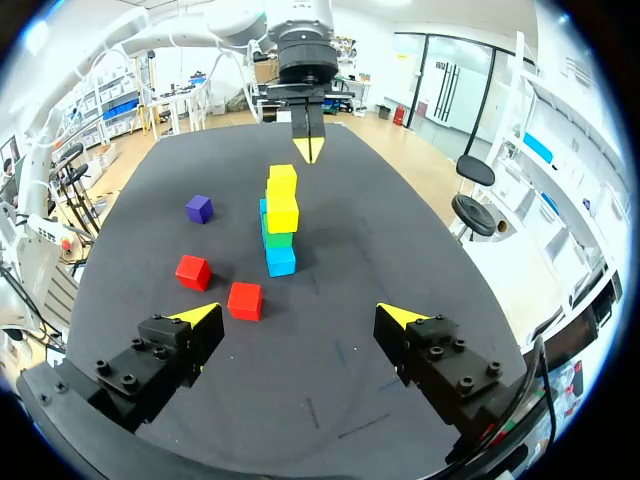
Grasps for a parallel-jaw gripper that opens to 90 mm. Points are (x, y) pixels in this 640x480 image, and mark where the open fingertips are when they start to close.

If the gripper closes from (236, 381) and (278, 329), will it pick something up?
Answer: No

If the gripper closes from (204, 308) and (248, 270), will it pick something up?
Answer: No

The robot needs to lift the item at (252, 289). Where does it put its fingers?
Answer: [[225, 302], [271, 308]]

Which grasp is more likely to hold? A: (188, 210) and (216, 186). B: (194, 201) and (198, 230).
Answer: B

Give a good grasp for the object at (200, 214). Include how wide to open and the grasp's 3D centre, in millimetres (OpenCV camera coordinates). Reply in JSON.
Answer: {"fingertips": [[191, 230], [215, 199]], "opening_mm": 77, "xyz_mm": [-162, -30, 307]}

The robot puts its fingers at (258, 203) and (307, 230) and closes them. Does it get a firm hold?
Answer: Yes

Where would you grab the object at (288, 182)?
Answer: [[258, 209], [303, 210]]

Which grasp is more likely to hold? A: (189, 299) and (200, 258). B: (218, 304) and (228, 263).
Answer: A

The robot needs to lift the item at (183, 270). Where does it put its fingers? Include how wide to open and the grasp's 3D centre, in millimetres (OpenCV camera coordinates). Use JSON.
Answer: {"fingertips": [[175, 269], [219, 286]], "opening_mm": 69, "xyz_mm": [-134, 55, 228]}

